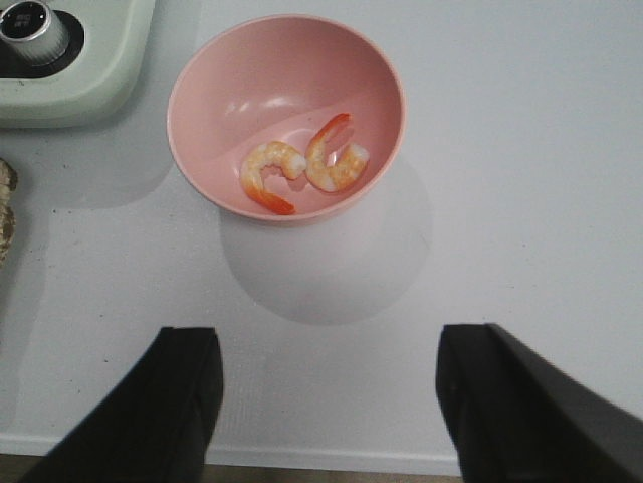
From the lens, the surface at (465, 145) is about 0.33 m away.
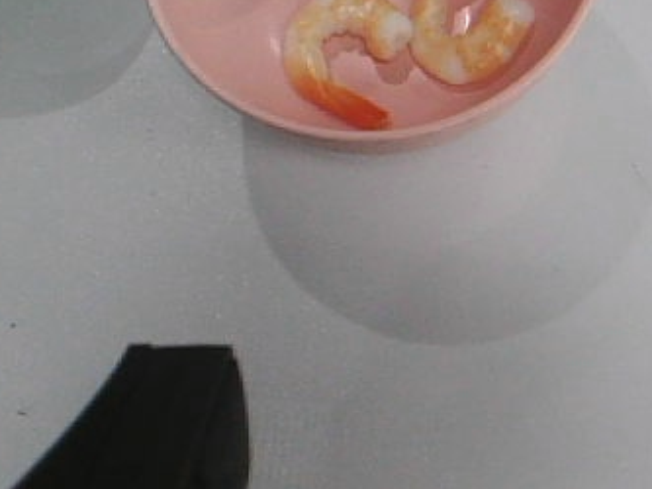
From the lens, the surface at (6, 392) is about 0.31 m away.
